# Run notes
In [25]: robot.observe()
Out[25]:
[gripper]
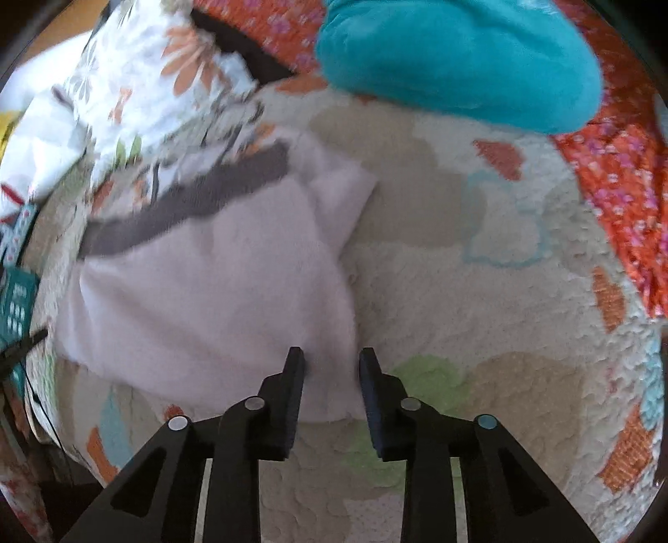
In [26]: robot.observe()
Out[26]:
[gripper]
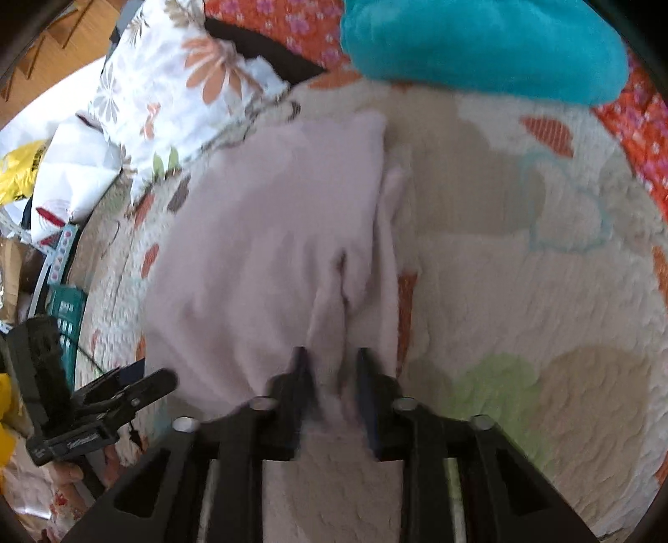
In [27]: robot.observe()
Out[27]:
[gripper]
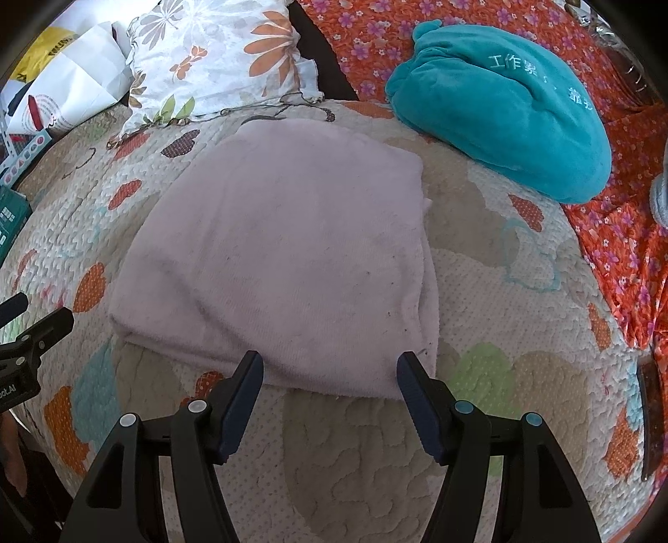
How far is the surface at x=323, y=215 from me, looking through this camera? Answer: 6.5 inches.
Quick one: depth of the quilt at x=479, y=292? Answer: 7.2 inches.
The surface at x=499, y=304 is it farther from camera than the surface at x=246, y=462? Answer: Yes.
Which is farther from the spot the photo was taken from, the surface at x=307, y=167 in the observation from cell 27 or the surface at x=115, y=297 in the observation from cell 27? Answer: The surface at x=307, y=167 in the observation from cell 27.
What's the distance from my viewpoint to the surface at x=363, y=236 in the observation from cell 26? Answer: 5.4 inches.
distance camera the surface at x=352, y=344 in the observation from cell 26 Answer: 5.2 inches.
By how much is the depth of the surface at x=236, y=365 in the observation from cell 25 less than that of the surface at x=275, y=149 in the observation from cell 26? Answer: 2.3 inches.
